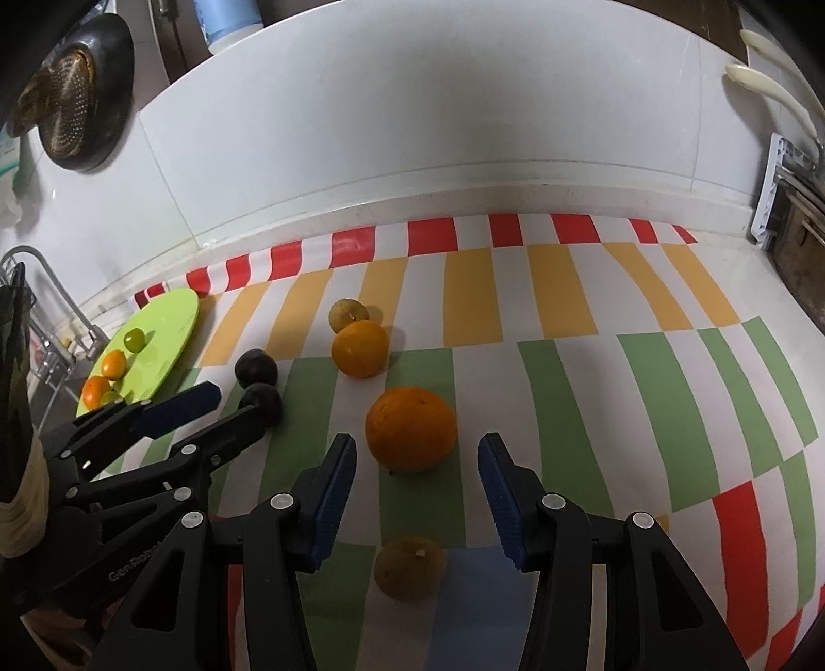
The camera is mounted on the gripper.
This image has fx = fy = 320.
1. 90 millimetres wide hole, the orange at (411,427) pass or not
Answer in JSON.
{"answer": true}
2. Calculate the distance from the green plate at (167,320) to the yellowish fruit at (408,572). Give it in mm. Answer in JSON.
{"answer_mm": 356}
